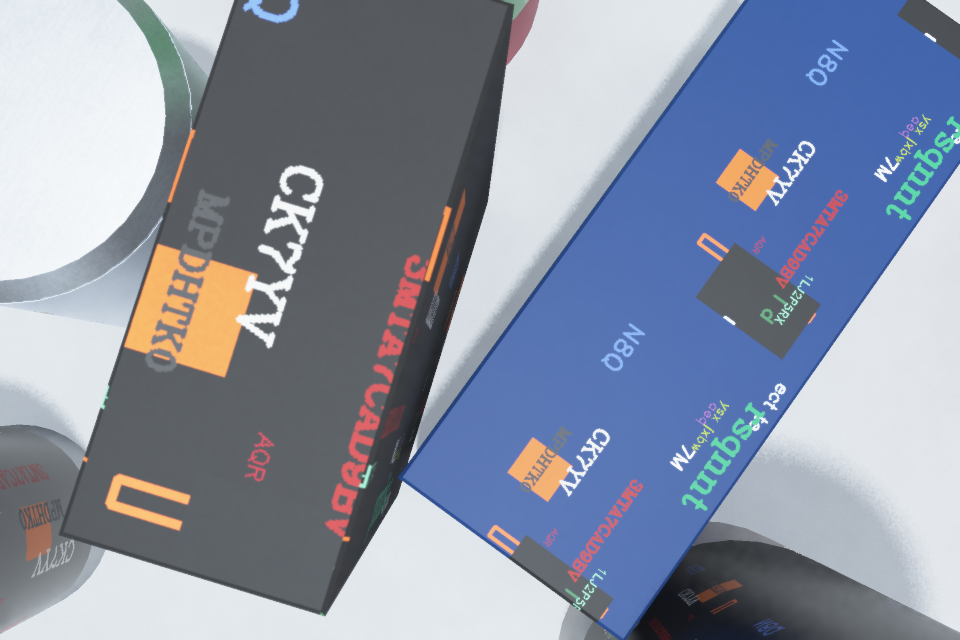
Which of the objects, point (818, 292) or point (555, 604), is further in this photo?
point (555, 604)

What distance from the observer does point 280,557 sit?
0.147m

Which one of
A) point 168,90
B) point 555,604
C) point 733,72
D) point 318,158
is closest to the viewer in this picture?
point 318,158

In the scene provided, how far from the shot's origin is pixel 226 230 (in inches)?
5.88

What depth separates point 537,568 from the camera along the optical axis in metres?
0.223

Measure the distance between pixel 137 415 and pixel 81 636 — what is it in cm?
19.2

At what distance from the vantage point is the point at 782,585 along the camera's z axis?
0.213m

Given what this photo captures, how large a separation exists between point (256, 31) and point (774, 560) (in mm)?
167

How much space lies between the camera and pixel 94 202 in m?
0.206

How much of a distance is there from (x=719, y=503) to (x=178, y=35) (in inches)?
8.48

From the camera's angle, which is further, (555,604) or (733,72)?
(555,604)

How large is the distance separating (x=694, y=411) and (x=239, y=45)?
125 millimetres

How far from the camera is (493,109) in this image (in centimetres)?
18.4

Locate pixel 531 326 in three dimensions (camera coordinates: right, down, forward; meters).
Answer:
(0.011, 0.001, 0.226)

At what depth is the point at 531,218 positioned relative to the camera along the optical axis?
1.043 ft

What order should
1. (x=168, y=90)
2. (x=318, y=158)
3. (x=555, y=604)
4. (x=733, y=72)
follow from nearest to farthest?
1. (x=318, y=158)
2. (x=168, y=90)
3. (x=733, y=72)
4. (x=555, y=604)

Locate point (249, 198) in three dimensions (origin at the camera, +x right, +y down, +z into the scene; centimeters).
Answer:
(-3.3, -1.8, 15.0)

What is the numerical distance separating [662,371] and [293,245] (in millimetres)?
104

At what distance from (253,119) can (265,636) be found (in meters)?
0.203

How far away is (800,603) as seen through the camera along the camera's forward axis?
0.645 ft

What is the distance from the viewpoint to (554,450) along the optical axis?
0.224 meters

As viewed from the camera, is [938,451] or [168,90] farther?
[938,451]

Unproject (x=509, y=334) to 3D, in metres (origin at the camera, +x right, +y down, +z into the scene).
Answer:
(0.006, 0.003, 0.226)
